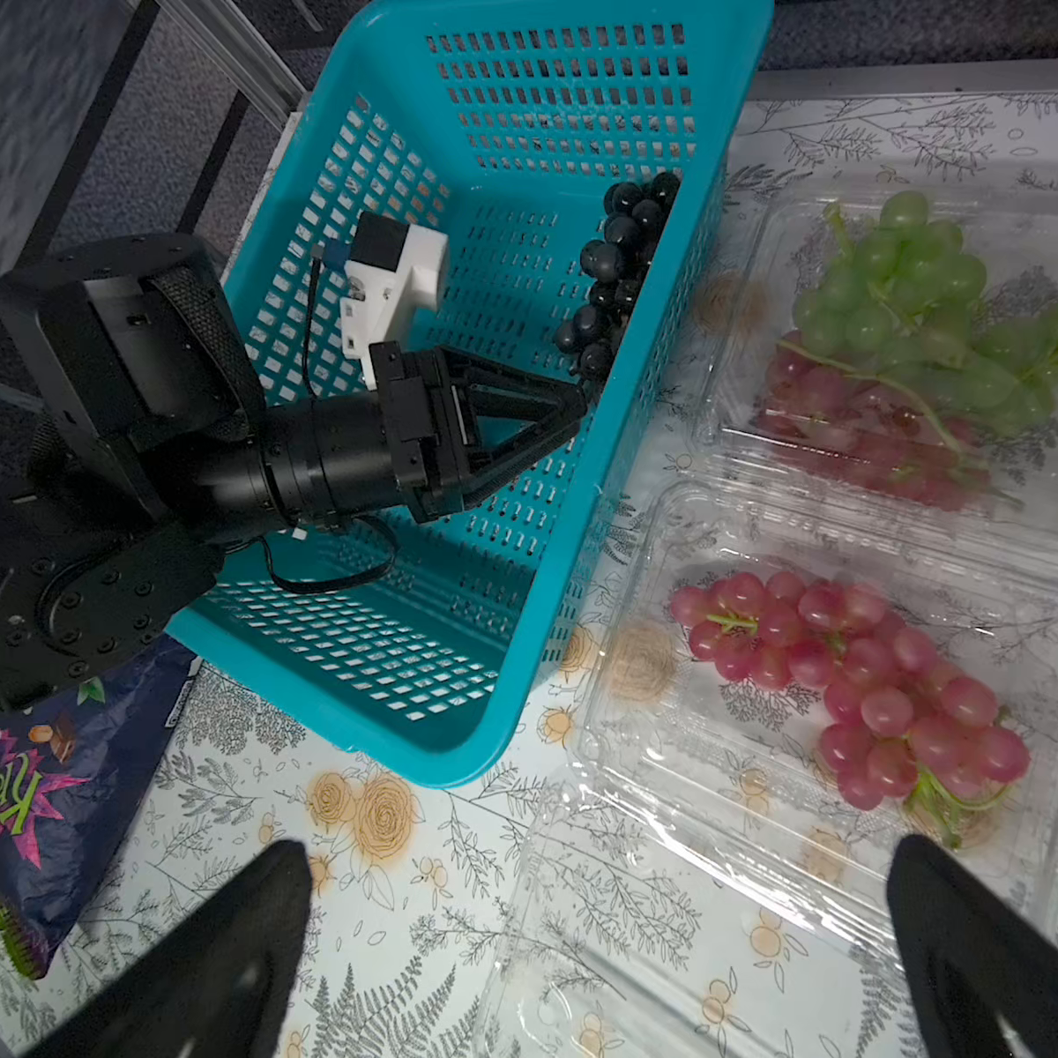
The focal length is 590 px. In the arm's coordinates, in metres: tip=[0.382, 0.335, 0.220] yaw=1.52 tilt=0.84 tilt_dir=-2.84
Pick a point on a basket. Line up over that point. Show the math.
Basket: at (480, 115)
Where the gripper would land: (750, 783)
Gap right in the image ≈ -0.135 m
Gap up in the image ≈ 0.375 m
Image right, in the arm's axes = (cos(yaw), sin(yaw)) = (cos(1.52), sin(1.52)) = (0.051, 0.999)
Image up, in the arm's axes = (-sin(yaw), cos(yaw)) = (-0.999, 0.051)
Move = gap right × image right + gap up × image up = -0.135 × (0.051, 0.999) + 0.375 × (-0.999, 0.051) = (-0.382, -0.116) m
Goal = tip + move = (0.382, 0.335) + (-0.382, -0.116) = (0.000, 0.219) m
Length of the move = √((-0.382)² + (-0.116)²) = 0.399 m
Lined up before the move (within 0.02 m)? 0.399 ≥ 0.02, so no
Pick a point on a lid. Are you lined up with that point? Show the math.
Lid: at (1045, 465)
Where the gripper would land: (750, 783)
Gap right in the image ≈ 0.139 m
Gap up in the image ≈ 0.128 m
Image right, in the arm's axes = (cos(yaw), sin(yaw)) = (cos(1.52), sin(1.52)) = (0.051, 0.999)
Image up, in the arm's axes = (-sin(yaw), cos(yaw)) = (-0.999, 0.051)
Move = gap right × image right + gap up × image up = 0.139 × (0.051, 0.999) + 0.128 × (-0.999, 0.051) = (-0.121, 0.145) m
Goal = tip + move = (0.382, 0.335) + (-0.121, 0.145) = (0.261, 0.480) m
Length of the move = √((-0.121)² + 0.145²) = 0.189 m
Lined up (within 0.02 m)? 0.189 ≥ 0.02, so no
